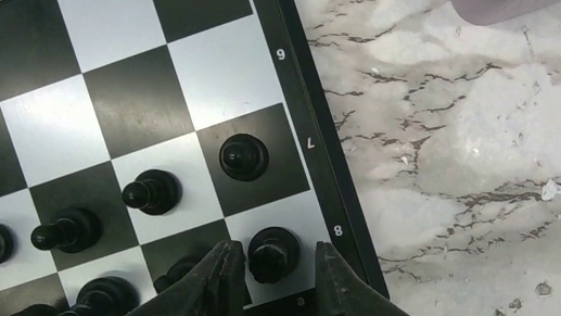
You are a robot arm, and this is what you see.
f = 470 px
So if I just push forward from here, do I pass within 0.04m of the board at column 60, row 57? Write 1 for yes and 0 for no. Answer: 0
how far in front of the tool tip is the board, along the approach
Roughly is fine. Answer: 0.06m
